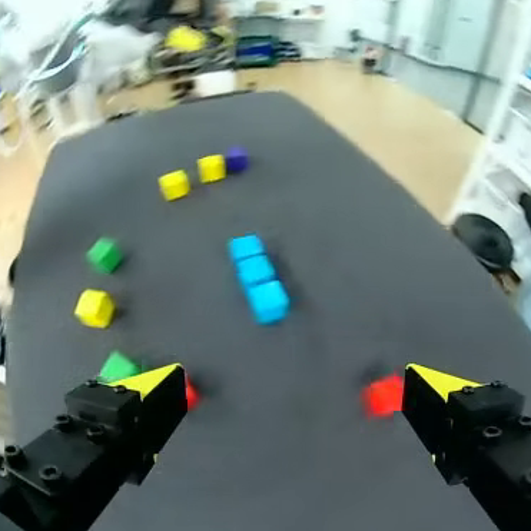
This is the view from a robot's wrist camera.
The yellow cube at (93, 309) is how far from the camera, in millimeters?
269mm.
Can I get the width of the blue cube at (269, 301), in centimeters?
3.7cm.
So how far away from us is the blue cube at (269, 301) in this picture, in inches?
12.2in.
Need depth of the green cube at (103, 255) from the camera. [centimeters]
31.9cm.
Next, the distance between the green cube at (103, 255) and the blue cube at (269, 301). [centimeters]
22.2cm.
